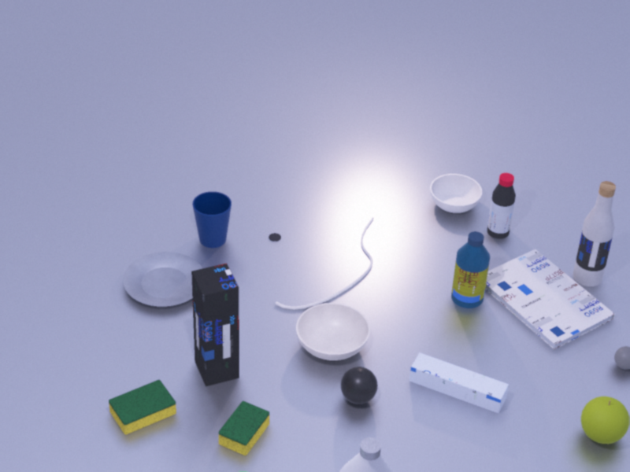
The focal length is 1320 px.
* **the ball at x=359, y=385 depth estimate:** 8 feet
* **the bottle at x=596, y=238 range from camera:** 8 feet
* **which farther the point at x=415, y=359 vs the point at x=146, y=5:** the point at x=146, y=5
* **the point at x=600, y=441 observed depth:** 7 feet
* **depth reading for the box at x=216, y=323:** 8 feet
